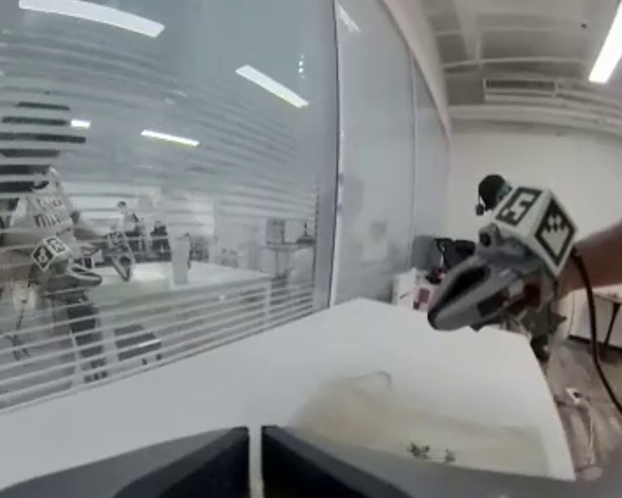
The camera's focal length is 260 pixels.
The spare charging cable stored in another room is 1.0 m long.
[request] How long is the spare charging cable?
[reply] The spare charging cable is 1.0 m long.
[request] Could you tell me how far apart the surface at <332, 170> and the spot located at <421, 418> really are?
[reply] Around 70.9 centimeters.
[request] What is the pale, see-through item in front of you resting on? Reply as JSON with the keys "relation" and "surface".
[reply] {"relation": "on", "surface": "white table"}
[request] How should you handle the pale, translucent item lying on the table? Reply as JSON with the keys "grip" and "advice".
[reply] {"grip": "gentle pinch", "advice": "Close the jaws on an edge and lift slowly, as it looks thin and may snag or slip."}
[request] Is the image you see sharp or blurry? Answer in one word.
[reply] Blurry
